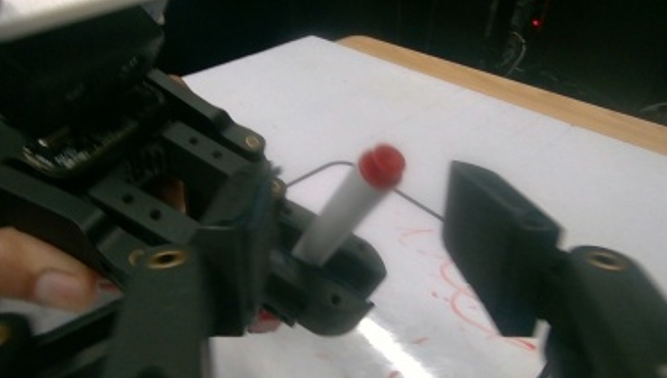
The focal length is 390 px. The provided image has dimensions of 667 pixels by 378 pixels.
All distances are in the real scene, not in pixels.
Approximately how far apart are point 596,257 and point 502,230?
0.017m

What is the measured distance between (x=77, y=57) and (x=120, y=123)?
2.6cm

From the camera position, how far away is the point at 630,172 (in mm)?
309

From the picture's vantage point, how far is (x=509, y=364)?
0.189 m

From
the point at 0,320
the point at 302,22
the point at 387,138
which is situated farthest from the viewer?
the point at 302,22

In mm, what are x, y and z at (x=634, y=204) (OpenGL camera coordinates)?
(216, -11, -279)

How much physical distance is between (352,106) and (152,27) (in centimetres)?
30.0

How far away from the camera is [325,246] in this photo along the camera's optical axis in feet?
0.392

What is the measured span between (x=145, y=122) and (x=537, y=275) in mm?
130

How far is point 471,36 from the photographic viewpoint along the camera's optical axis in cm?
149.6

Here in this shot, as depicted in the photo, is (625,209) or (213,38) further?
(213,38)

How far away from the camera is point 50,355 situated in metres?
0.062

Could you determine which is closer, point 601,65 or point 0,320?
point 0,320

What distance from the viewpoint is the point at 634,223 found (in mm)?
265

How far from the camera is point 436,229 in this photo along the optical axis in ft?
0.860

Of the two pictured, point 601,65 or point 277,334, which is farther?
point 601,65

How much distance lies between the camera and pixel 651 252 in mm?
245

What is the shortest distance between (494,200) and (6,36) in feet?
0.397

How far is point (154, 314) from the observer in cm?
5.7

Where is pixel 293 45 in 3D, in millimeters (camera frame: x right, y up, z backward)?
(-60, 215, -574)

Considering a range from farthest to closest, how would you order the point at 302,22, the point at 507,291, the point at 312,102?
1. the point at 302,22
2. the point at 312,102
3. the point at 507,291

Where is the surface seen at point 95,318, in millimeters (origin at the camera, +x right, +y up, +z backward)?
(-41, -22, -66)
